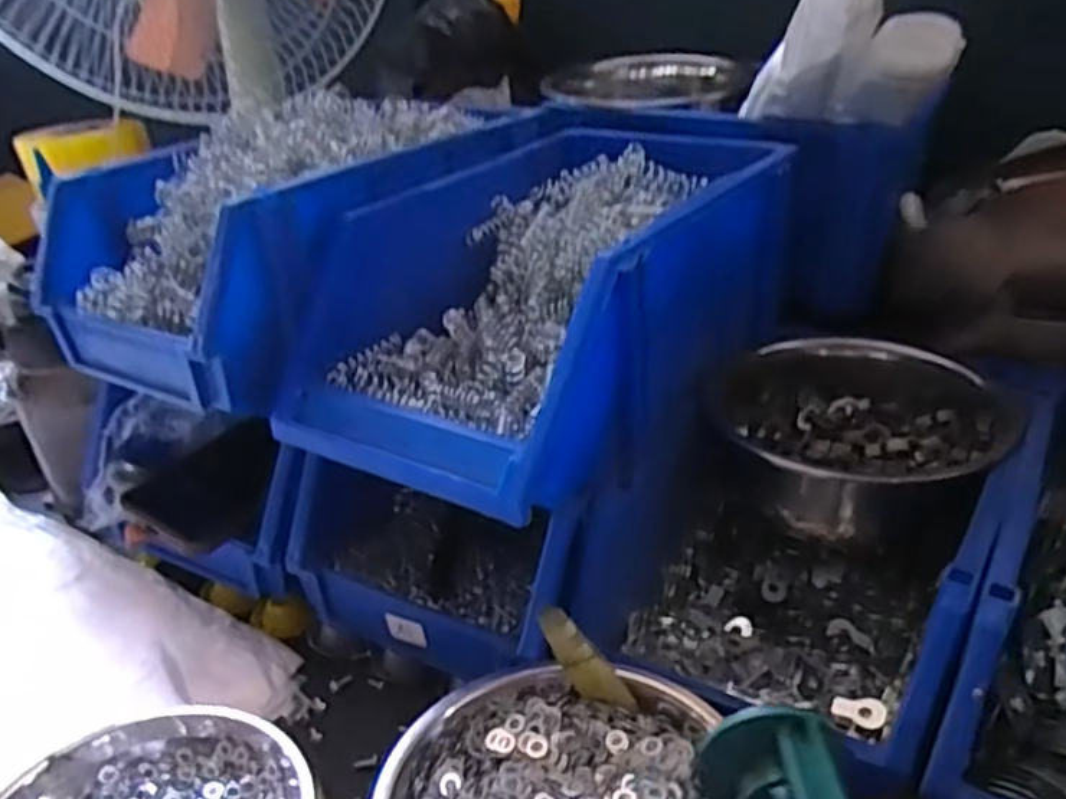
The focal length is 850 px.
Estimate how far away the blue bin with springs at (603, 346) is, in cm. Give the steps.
Endpoints: (303, 320), (772, 320)
Actual size ~ 30.7 cm
Size in the image = 772 - 303 = 469 px
Distance from the camera = focal length * actual size / size in the image = 850 * 30.7 / 469 = 55.6 cm
